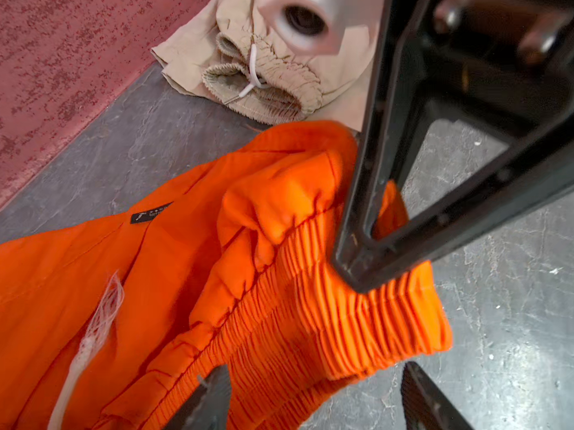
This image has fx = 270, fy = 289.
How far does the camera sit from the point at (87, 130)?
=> About 14.5 inches.
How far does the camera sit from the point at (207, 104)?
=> About 14.4 inches.
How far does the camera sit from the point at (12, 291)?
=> About 10.2 inches.
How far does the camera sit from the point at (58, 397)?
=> About 8.3 inches.
